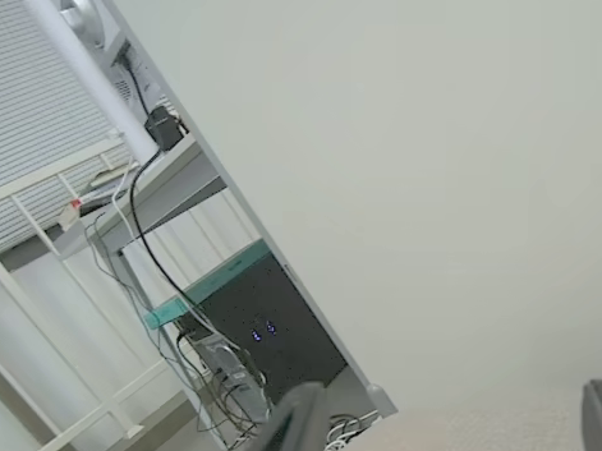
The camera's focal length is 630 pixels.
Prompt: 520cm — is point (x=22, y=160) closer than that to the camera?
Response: yes

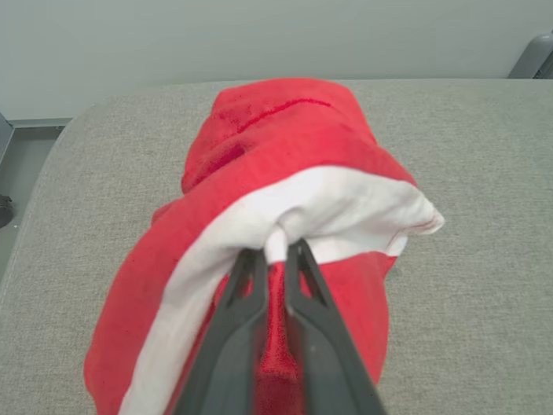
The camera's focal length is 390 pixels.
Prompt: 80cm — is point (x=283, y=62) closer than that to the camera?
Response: yes

